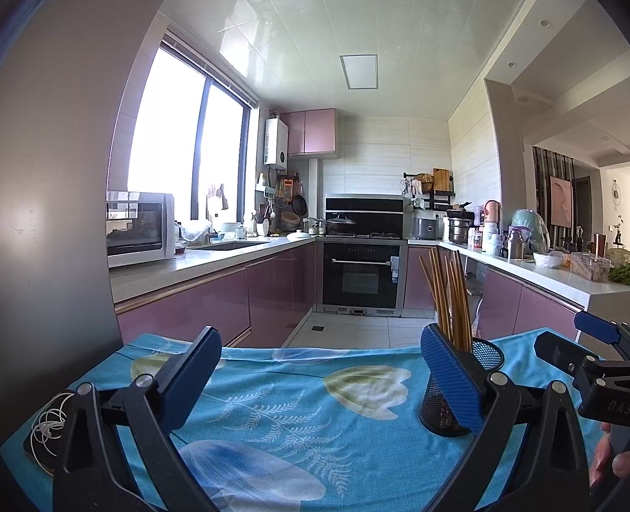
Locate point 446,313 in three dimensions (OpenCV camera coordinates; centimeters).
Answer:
(15.2, 6.6, 25.5)

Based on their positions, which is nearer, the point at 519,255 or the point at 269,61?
the point at 519,255

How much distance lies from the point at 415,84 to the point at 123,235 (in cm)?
241.1

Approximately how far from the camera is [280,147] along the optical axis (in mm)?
2431

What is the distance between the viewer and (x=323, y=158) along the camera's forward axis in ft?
9.048

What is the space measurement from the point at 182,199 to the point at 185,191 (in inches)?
2.35

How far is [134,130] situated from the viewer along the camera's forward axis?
88.7 centimetres

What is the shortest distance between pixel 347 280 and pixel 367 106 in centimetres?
191.4

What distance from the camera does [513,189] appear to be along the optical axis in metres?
1.331

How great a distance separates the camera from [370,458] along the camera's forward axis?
0.183m

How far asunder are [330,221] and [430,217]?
3.695ft

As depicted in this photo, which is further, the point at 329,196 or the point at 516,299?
the point at 329,196

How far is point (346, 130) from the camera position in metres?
2.697

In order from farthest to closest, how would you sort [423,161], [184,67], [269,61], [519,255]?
[423,161] → [269,61] → [184,67] → [519,255]

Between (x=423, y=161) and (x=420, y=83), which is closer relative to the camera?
(x=420, y=83)

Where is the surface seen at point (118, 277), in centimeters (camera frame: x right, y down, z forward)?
(-54.0, 5.8, 52.4)

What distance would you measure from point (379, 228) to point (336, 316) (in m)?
1.024

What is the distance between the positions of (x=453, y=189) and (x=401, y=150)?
0.749 m

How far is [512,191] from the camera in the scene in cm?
133.4

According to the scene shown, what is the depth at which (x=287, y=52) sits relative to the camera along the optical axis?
1.425 m

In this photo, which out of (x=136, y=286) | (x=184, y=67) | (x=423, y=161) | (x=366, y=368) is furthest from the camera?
(x=423, y=161)

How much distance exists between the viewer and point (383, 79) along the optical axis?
175.7cm

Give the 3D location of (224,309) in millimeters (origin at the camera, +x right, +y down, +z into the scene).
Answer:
(-361, 210, 930)
